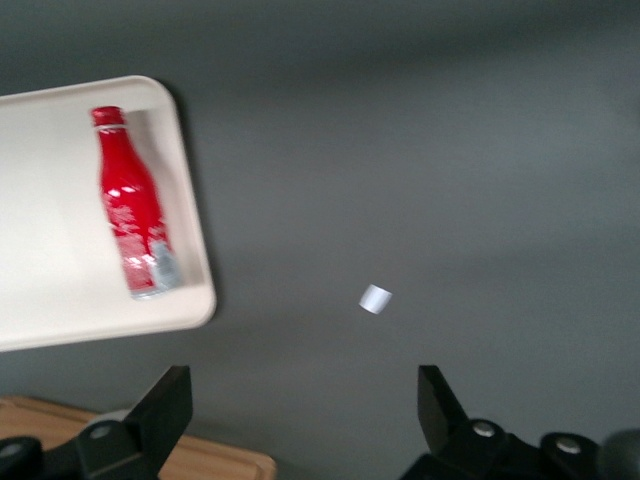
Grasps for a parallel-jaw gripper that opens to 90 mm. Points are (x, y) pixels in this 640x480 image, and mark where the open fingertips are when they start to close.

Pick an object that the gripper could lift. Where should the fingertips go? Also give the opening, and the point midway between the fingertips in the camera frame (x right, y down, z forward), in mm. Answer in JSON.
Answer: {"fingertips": [[97, 203], [171, 181]], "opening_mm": 84, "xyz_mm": [-199, -50, 401]}

